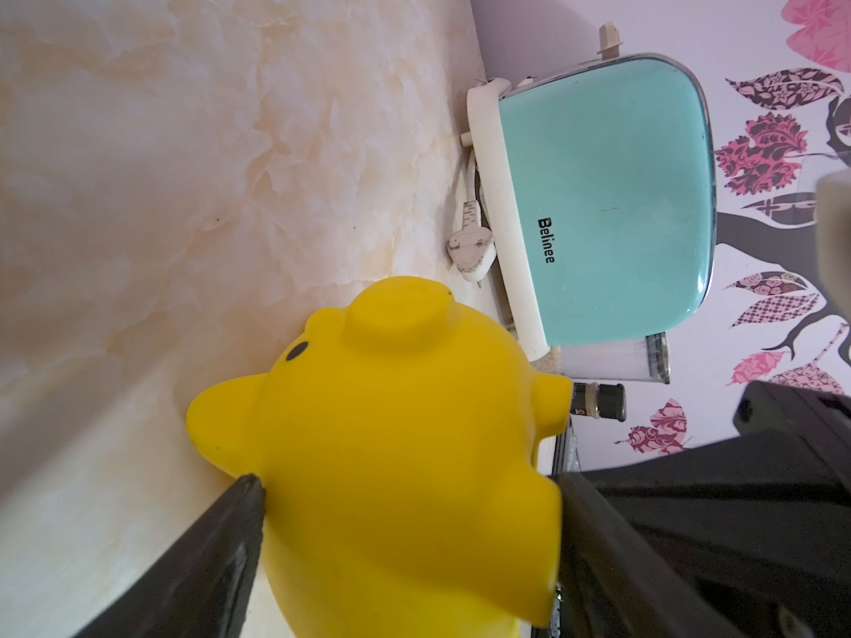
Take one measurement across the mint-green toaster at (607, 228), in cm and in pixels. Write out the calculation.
True span ≈ 25.5 cm
Opposite edges: (578, 67), (628, 338)
Span in pixels = √((628 - 578)² + (338 - 67)²) = 276 px
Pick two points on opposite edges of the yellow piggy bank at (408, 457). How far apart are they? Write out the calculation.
True span ≈ 9.5 cm
Opposite edges: (206, 457), (534, 457)
Span in pixels = 534 - 206 = 328 px
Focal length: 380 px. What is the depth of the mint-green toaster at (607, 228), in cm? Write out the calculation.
Depth = focal length · true span / span in pixels = 380 · 25.5 / 276 = 35.1 cm
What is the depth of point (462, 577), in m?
0.084
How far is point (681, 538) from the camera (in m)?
0.100
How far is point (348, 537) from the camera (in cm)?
8.8
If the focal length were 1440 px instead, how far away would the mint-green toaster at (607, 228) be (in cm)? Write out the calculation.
Depth = focal length · true span / span in pixels = 1440 · 25.5 / 276 = 133.0 cm
